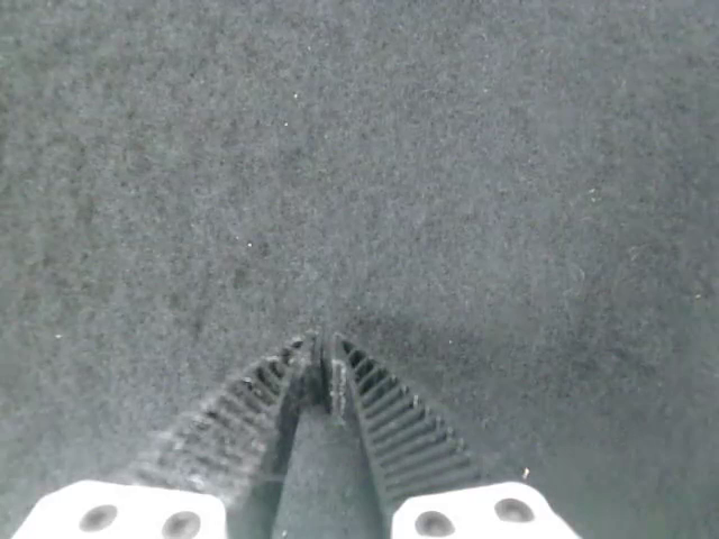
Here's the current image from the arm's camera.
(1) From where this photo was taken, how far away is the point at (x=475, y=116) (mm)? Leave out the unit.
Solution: 144
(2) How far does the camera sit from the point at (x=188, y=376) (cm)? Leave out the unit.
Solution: 13.3
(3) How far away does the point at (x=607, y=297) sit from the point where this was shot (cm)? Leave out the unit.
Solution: 14.2
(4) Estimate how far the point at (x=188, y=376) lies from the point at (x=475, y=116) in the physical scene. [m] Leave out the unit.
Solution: 0.106
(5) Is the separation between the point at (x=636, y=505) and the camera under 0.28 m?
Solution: Yes
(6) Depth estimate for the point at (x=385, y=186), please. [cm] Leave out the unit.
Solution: 14.0
